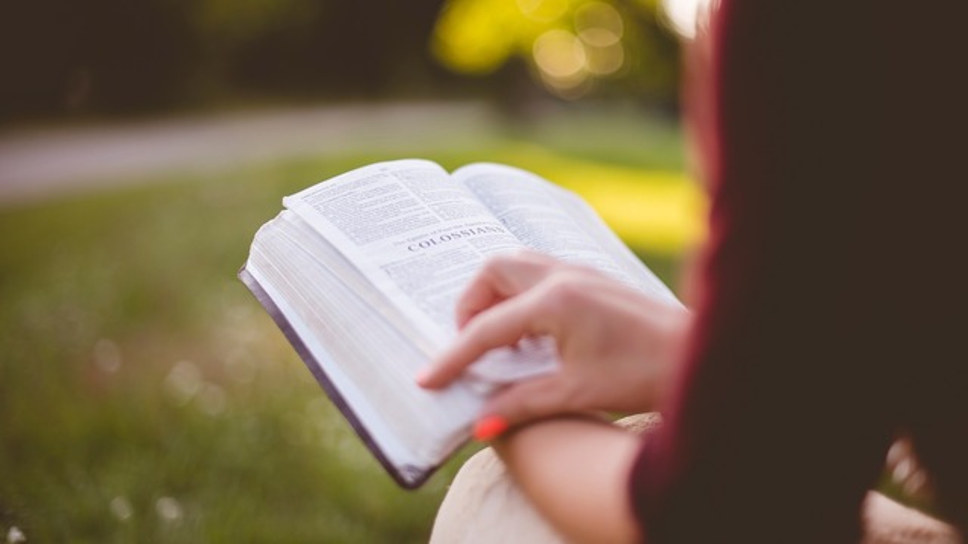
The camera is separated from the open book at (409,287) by 71 cm.
